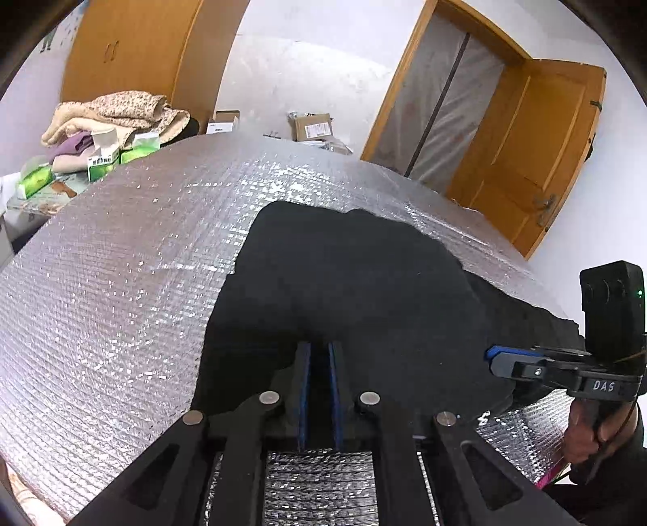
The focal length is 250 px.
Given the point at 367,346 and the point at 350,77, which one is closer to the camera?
the point at 367,346

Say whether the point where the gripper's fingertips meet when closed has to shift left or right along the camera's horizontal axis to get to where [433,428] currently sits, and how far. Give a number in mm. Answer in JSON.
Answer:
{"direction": "right", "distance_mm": 36}

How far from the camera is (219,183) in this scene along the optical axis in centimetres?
26.6

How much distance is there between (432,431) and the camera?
6.2 centimetres

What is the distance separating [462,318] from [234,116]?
4.934 feet

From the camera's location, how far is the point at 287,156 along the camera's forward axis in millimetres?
428

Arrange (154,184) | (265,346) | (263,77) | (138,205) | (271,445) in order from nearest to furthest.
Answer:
(271,445), (265,346), (138,205), (154,184), (263,77)

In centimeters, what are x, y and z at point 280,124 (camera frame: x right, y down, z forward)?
(-24.2, -93.1, 123.1)

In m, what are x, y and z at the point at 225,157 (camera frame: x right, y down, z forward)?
(-0.156, -0.205, 0.348)

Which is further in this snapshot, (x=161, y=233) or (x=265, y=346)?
(x=161, y=233)

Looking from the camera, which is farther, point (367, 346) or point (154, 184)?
point (154, 184)

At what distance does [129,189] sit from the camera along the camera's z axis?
209 mm

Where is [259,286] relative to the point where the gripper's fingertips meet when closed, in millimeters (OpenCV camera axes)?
(-33, -32, 1)

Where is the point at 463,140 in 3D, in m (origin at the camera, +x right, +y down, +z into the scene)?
(1.103, -1.100, 1.453)

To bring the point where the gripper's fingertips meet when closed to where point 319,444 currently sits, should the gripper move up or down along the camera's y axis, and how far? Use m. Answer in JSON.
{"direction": "down", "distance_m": 0.038}

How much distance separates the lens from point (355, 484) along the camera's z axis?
0.089m

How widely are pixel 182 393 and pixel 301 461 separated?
65mm

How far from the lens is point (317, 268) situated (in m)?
0.157

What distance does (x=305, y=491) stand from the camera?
82 mm

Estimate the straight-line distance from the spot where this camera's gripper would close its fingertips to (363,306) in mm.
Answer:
36

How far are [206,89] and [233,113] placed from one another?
0.265 m

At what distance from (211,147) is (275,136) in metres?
1.099

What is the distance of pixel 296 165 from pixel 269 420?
1.348 feet

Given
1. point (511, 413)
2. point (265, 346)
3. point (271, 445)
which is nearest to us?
point (271, 445)

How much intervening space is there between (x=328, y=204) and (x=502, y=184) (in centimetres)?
144.2

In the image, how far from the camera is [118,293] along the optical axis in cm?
12.1

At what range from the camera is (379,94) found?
1.110 metres
